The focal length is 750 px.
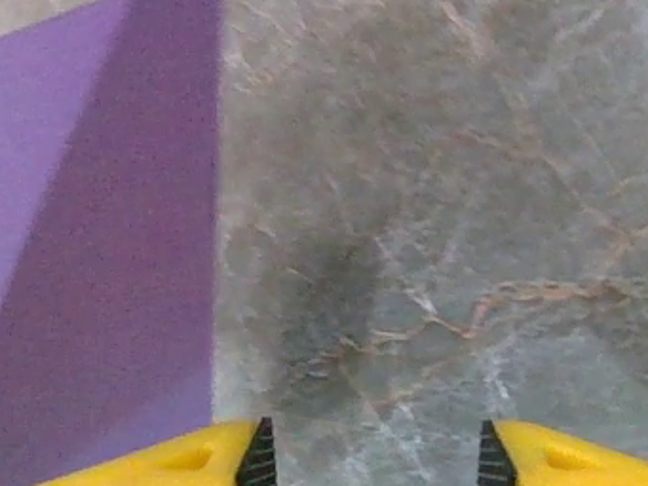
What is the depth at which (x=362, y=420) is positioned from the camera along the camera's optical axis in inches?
5.97

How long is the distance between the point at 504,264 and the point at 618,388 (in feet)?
0.081

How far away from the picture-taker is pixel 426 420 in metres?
0.137

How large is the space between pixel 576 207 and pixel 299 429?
0.090 metres

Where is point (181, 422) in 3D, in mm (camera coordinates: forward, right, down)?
(128, -23, 29)

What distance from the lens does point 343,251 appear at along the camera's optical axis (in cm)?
14.7

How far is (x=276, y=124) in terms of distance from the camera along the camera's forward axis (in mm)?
156

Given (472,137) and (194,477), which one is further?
(472,137)

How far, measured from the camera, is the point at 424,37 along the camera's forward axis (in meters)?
0.121

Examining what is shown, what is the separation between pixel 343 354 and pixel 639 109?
3.14 inches

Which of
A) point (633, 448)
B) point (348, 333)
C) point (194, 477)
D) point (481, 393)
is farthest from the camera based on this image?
point (348, 333)

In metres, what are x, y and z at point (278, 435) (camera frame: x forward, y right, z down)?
(0.177, -0.010, 0.044)

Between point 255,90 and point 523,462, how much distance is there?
105 millimetres

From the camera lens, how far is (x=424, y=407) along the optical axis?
13.7 centimetres

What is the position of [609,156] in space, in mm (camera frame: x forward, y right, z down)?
(99, 39, -12)

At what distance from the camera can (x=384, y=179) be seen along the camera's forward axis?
13.4cm

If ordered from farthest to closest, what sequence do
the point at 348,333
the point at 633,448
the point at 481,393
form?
1. the point at 348,333
2. the point at 481,393
3. the point at 633,448

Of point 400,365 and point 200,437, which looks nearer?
point 200,437

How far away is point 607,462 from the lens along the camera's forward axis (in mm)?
78

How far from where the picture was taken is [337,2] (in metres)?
0.135

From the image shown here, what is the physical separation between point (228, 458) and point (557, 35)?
7.1cm

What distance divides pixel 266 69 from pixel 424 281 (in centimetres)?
5.8

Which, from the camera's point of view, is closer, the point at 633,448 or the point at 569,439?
the point at 569,439
